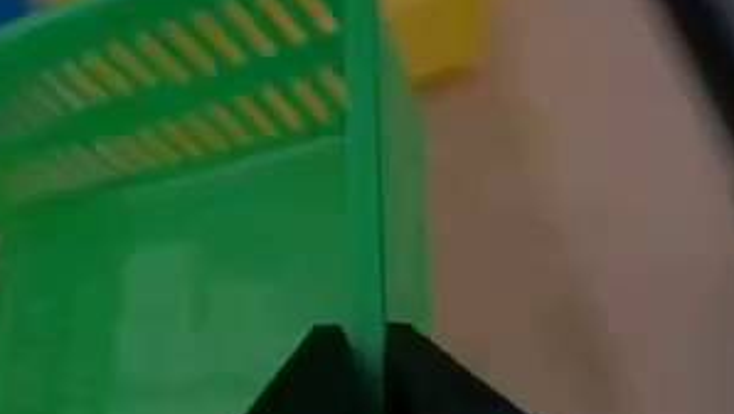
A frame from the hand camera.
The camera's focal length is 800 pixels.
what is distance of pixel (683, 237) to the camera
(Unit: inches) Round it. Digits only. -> 10
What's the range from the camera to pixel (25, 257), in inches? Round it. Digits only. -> 8
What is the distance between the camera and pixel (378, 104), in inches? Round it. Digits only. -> 5
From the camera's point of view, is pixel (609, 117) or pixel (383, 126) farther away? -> pixel (609, 117)
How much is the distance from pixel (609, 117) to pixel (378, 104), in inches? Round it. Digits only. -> 7
